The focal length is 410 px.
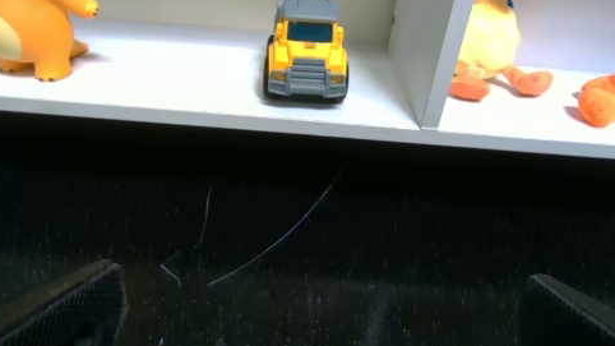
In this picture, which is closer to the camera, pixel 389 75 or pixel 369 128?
pixel 369 128

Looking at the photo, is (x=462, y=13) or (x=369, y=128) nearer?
(x=462, y=13)

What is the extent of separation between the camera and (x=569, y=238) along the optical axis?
352mm

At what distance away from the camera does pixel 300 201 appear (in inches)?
14.37

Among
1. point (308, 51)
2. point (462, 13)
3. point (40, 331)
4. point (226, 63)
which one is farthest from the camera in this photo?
point (226, 63)

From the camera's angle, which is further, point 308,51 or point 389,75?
point 389,75

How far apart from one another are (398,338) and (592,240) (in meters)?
0.210

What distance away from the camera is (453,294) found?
11.50 inches

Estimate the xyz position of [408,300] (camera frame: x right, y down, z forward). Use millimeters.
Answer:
(69, 87, 285)

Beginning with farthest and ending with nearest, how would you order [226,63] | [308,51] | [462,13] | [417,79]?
[226,63]
[417,79]
[308,51]
[462,13]

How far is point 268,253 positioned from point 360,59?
0.206 m

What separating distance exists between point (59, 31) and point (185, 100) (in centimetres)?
10.7

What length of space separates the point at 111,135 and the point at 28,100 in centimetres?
14.2

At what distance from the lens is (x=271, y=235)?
1.071 feet

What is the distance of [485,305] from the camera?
28.7cm

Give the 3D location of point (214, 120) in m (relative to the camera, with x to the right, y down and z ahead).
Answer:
(-0.066, -0.037, 0.294)

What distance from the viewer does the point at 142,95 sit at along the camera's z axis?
1.001ft

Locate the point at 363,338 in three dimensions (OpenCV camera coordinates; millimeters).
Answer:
(34, 103, 258)

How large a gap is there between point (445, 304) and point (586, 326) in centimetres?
22.2

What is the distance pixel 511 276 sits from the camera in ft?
1.019

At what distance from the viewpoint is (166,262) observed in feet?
0.968

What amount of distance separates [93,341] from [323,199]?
11.34 inches

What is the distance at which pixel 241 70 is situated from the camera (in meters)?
0.356
